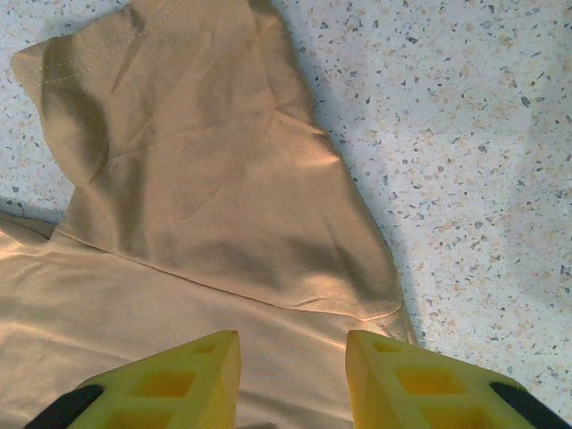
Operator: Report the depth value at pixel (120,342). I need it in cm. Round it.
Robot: 20cm
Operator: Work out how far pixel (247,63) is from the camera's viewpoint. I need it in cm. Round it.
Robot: 17cm
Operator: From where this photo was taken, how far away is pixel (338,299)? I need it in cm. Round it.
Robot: 18cm
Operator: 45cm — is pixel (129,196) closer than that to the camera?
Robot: yes
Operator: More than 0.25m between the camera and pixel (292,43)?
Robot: no
